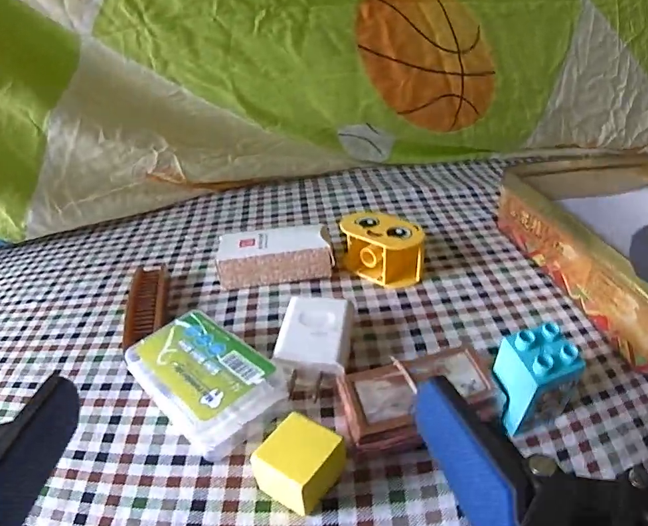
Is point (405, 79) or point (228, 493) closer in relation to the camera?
point (228, 493)

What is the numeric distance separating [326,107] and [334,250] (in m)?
0.15

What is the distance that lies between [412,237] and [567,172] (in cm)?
20.1

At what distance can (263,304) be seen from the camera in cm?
26.2

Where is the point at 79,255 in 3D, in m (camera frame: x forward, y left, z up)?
(0.341, 0.234, 0.007)

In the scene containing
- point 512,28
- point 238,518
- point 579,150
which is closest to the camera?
point 238,518

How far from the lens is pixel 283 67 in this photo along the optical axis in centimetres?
34.0

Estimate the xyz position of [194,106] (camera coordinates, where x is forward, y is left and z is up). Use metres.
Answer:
(0.357, 0.120, 0.153)

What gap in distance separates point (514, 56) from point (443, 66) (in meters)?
0.10

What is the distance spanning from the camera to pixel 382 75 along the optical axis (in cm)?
35.6

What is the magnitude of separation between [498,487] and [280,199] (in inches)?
13.96

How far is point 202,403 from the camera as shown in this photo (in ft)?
0.54

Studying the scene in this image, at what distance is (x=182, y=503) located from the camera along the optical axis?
0.15 m

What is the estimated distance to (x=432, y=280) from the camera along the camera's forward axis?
0.28m

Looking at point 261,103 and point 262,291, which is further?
point 261,103

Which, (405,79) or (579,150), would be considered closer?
(405,79)

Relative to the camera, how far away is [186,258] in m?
0.32

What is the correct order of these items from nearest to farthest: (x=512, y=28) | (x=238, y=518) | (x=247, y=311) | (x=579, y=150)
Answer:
(x=238, y=518) < (x=247, y=311) < (x=512, y=28) < (x=579, y=150)

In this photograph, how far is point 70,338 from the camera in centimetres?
24.0

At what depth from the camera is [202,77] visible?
336 millimetres

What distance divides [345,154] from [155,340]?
11.78 inches

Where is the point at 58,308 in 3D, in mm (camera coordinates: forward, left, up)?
(268, 207, -37)

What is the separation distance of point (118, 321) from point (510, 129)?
443 mm
